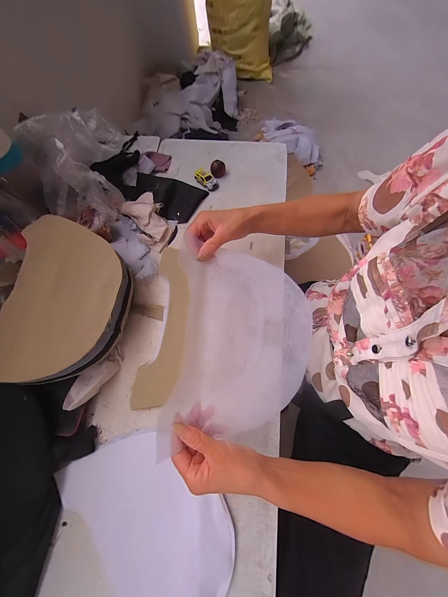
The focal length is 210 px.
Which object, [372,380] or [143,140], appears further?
[143,140]

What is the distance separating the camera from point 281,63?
1.344 m

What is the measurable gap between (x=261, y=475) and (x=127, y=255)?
433mm

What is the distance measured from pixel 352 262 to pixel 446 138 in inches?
27.54

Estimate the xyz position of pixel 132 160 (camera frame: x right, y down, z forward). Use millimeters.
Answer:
(-226, -343, 515)

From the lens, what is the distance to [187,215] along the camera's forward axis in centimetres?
47.6

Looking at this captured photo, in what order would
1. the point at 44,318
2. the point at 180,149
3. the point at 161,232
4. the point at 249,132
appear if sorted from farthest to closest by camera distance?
the point at 249,132, the point at 180,149, the point at 161,232, the point at 44,318

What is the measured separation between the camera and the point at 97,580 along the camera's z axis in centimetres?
28.4

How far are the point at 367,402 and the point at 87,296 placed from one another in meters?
0.432

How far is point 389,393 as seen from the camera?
8.59 inches

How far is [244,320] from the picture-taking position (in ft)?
0.972

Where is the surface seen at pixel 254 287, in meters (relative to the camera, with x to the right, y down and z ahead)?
(0.045, -0.016, 0.304)

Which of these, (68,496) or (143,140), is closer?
(68,496)

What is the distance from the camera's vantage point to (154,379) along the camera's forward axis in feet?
1.151

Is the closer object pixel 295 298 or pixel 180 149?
pixel 295 298

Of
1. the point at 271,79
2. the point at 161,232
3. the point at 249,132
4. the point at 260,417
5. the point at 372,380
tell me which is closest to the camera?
the point at 372,380

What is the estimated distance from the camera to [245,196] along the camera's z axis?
1.646ft

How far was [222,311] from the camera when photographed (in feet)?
0.977

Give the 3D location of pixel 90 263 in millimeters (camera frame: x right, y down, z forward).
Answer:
(-230, -60, 357)

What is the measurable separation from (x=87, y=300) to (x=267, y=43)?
1.874 metres

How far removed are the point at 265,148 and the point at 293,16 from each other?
169.2 centimetres

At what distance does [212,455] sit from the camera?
240 millimetres

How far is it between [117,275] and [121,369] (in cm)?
17.0
